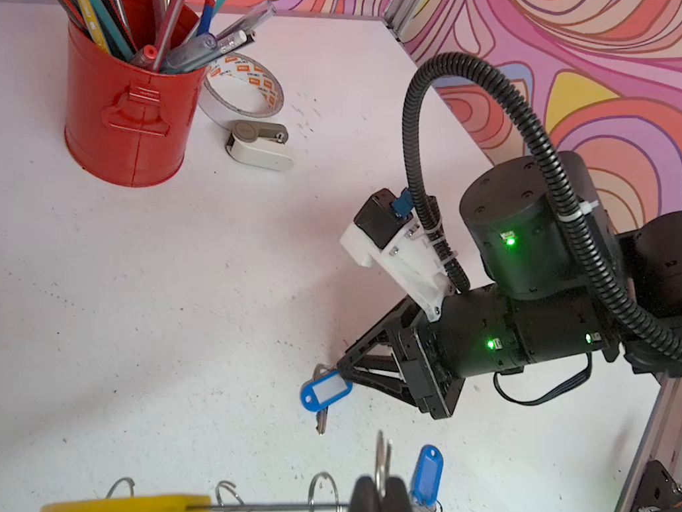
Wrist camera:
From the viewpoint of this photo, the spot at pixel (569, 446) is 0.47 m away.
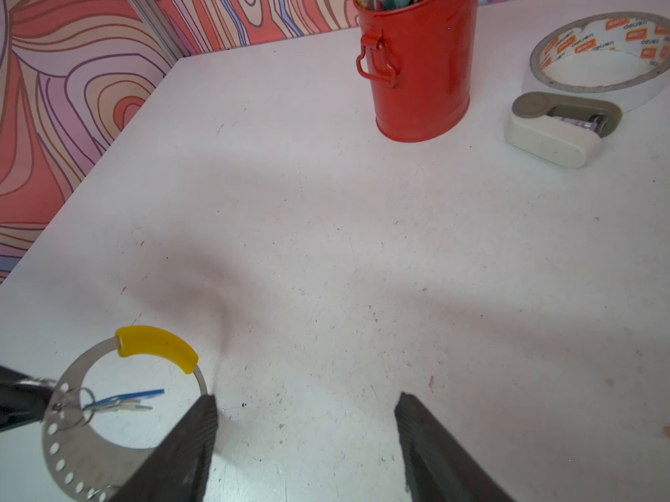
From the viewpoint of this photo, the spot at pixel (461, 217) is 0.25 m away.
